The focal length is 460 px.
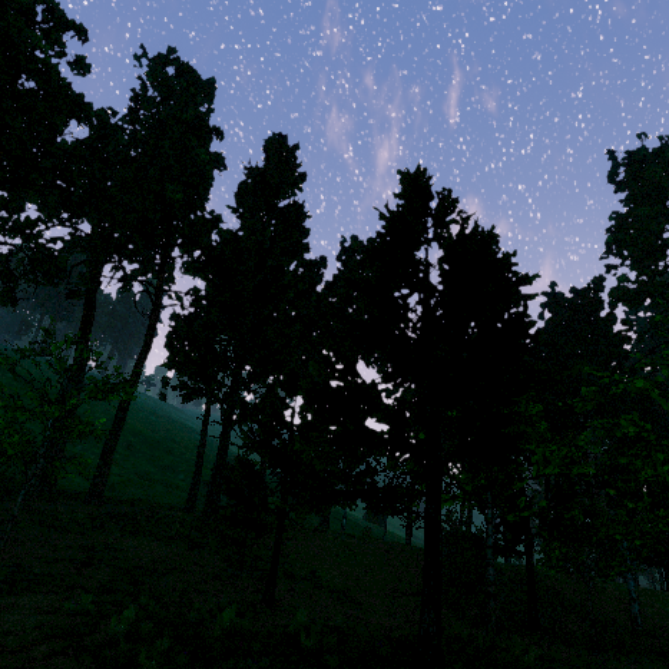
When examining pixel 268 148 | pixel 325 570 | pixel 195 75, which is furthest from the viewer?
pixel 195 75

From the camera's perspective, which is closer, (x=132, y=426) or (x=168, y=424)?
(x=132, y=426)

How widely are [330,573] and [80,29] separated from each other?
3579cm

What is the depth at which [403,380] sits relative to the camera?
8232 millimetres

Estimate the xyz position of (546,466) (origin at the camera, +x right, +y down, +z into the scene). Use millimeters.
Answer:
(5799, 3614, 11855)

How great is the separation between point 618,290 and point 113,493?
53056 millimetres

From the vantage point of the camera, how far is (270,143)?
42.8 meters

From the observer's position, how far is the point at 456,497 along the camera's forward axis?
549 inches

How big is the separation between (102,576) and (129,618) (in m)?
9.91

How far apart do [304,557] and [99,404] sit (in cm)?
5428

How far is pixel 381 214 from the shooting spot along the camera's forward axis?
947 centimetres

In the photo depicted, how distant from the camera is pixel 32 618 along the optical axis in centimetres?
960

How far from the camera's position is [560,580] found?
31.3 meters

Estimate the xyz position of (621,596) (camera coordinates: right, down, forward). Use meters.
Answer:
(21.75, 19.94, 31.81)

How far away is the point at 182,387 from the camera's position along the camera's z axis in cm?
3751

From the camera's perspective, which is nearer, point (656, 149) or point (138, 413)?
point (656, 149)

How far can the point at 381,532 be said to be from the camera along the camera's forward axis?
67703 mm

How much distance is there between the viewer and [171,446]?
203ft

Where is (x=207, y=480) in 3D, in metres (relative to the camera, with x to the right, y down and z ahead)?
(-13.92, 16.24, 51.05)

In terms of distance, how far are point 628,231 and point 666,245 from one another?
7.91 metres

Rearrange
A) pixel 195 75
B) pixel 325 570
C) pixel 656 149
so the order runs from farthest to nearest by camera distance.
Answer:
pixel 656 149, pixel 195 75, pixel 325 570

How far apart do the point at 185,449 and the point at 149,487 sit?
24262mm
